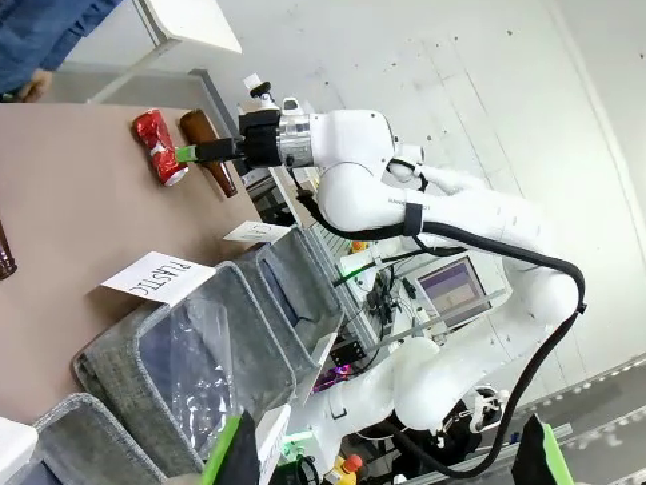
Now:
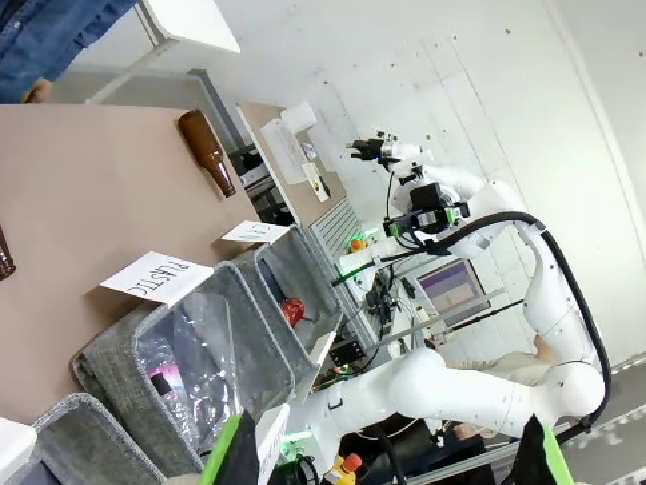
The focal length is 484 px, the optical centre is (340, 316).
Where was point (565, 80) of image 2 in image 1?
[566, 81]
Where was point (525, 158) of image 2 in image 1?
[525, 159]
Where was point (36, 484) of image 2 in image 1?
[37, 484]
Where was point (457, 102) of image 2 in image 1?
[458, 102]
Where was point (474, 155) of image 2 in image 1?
[475, 156]
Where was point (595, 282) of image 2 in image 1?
[596, 283]
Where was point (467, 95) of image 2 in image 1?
[468, 96]
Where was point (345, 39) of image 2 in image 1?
[346, 39]
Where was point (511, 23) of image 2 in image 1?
[513, 24]
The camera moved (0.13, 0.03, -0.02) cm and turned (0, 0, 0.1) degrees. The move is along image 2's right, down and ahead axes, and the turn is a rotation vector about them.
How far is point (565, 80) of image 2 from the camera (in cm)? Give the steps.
Same point in image 1: (566, 81)
Lens distortion: too large to triangulate
Estimated depth ≈ 246.1 cm
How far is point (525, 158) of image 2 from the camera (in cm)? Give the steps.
Same point in image 1: (525, 159)
Lens distortion: too large to triangulate
Estimated depth ≈ 267.5 cm
